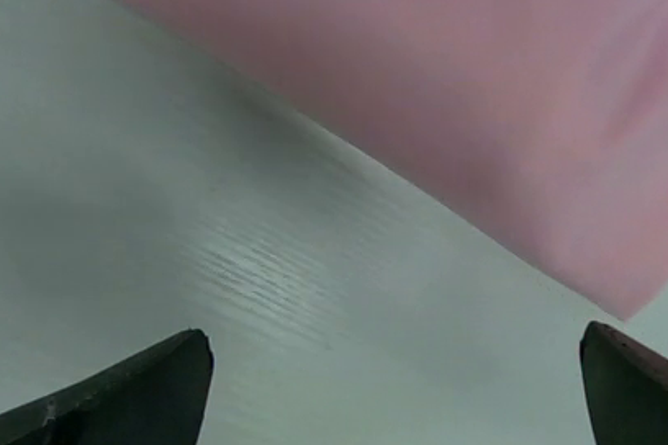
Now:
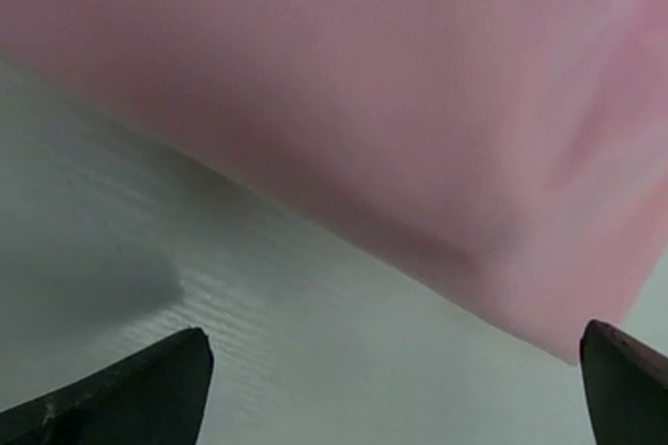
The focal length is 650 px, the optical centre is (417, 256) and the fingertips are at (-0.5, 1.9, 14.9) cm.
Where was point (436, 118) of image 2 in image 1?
[493, 75]
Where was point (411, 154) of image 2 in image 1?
[470, 108]
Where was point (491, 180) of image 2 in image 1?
[544, 136]
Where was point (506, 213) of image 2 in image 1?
[557, 167]
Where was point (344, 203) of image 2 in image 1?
[409, 150]
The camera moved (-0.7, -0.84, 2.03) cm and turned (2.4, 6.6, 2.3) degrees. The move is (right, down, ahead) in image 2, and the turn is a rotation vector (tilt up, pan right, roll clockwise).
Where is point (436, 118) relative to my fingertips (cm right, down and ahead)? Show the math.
Match in image 1: (493, 75)
Lens distortion: small
Corrected for the turn = (493, 75) rotated by (-2.4, -6.6, -2.3) degrees = (411, 104)
Shift in x = 411 - 436 = -25 px
Pixels from centre = 411 - 417 = -6 px
Depth = (focal length * move right - pixels from centre * move ahead) / shift = (650 * (-0.7) - (-6) * 2.03) / (-25) = (-455 - (-12.18)) / (-25) = -442.82 / (-25) = 17.7 cm
Right of the camera = (x - centre x) * depth / focal length = (436 - 417) * 17.7 / 650 = 0.5 cm
Down from the camera = (y - centre y) * depth / focal length = (118 - 256) * 17.7 / 650 = -3.8 cm
Offset = (right, down, depth) - fingertips = (0.5, -3.8, 17.7) - (-0.5, 1.9, 14.9) = (1.0, -5.7, 2.8) cm
Between the fingers? no
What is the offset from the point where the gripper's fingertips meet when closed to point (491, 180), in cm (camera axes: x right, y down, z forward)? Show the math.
Match in image 1: (544, 136)
Lens distortion: small
Corrected for the turn = (544, 136) rotated by (-2.4, -6.6, -2.3) degrees = (463, 162)
Shift in x = 463 - 491 = -28 px
Pixels from centre = 463 - 417 = 46 px
Depth = (focal length * move right - pixels from centre * move ahead) / shift = (650 * (-0.7) - 46 * 2.03) / (-28) = (-455 - 93.38) / (-28) = -548.38 / (-28) = 19.6 cm
Right of the camera = (x - centre x) * depth / focal length = (491 - 417) * 19.6 / 650 = 2.2 cm
Down from the camera = (y - centre y) * depth / focal length = (180 - 256) * 19.6 / 650 = -2.3 cm
Offset = (right, down, depth) - fingertips = (2.2, -2.3, 19.6) - (-0.5, 1.9, 14.9) = (2.7, -4.2, 4.7) cm
Between the fingers? no
